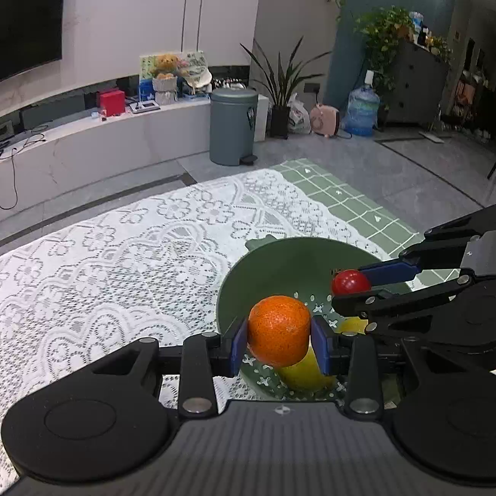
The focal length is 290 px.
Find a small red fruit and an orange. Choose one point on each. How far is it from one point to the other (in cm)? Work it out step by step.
Small red fruit: at (349, 281), depth ≈ 21.4 cm
Orange: at (279, 321), depth ≈ 14.4 cm
Difference across the image ≈ 5.5 cm
Depth difference = 21.4 - 14.4 = 7.0 cm
Distance = √(difference across the image² + depth difference²) = √(5.5² + 7.0²) = 8.9 cm
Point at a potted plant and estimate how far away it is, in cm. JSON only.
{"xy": [281, 86], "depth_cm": 166.1}
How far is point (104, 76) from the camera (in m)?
1.097
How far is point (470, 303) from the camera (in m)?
0.110
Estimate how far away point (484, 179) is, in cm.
211.8
